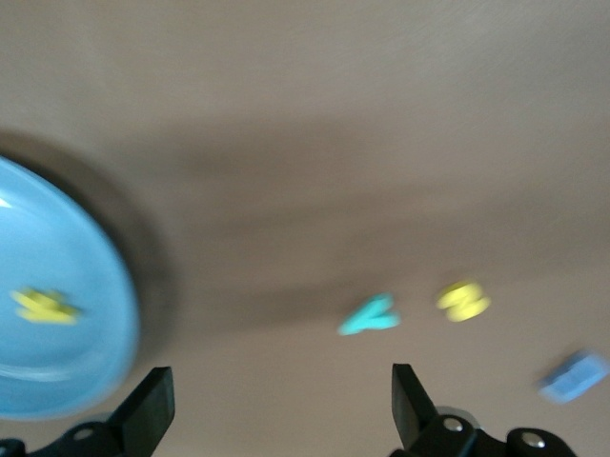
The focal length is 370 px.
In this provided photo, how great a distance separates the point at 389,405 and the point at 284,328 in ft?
0.34

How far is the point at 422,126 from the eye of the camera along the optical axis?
20.2cm

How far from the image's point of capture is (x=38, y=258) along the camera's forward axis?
23.6 cm

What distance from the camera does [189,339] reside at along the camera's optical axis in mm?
262

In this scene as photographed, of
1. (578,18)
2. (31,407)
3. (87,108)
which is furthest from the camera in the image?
(31,407)

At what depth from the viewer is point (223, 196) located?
0.727 feet

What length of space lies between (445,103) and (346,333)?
15.8 centimetres

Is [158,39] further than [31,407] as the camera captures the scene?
No

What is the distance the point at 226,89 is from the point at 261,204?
6.7 cm

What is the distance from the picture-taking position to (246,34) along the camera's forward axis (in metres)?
0.19

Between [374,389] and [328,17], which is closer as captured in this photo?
[328,17]

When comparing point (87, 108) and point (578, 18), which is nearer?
point (578, 18)

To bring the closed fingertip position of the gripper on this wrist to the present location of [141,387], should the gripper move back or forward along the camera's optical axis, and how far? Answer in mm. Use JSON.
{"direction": "back", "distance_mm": 35}

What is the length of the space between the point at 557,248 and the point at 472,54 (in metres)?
0.13

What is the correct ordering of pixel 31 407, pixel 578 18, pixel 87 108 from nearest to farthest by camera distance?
1. pixel 578 18
2. pixel 87 108
3. pixel 31 407

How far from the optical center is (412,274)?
0.772 ft

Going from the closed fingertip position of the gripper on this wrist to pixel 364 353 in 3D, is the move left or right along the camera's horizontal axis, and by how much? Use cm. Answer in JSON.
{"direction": "right", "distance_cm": 5.0}

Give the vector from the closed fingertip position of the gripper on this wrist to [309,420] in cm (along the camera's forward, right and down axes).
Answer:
(12.2, 1.1, 8.4)

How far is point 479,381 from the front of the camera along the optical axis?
0.867ft

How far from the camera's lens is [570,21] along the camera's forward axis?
0.590 ft

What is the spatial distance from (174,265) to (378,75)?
16.8 centimetres

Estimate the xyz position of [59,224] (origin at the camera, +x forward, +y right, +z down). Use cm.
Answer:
(22.3, -15.1, -0.5)

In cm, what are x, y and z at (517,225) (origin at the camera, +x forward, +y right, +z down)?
(22.0, 12.5, -0.5)

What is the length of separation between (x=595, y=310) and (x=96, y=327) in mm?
334

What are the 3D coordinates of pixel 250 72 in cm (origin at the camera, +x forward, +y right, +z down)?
(19.5, -3.1, -8.5)

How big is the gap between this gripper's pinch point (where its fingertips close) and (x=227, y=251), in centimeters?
9.6

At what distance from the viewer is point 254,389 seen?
0.908 feet
